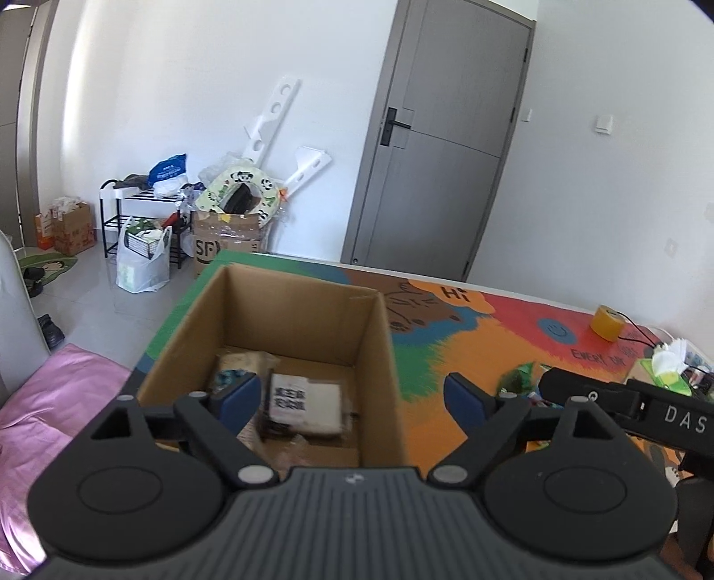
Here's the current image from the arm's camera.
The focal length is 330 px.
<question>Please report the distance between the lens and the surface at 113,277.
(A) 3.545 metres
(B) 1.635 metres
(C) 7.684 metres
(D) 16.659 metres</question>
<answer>(B)</answer>
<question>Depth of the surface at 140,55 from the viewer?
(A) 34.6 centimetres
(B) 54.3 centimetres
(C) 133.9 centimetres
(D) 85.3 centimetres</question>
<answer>(C)</answer>
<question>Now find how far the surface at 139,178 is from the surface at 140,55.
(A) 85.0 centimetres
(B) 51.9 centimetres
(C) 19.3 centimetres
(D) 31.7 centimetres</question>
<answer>(A)</answer>
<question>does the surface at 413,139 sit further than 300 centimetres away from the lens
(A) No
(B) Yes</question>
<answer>(A)</answer>
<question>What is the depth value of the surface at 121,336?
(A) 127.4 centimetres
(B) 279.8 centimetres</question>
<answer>(A)</answer>
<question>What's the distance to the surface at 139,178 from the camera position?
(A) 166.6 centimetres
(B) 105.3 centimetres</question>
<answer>(A)</answer>
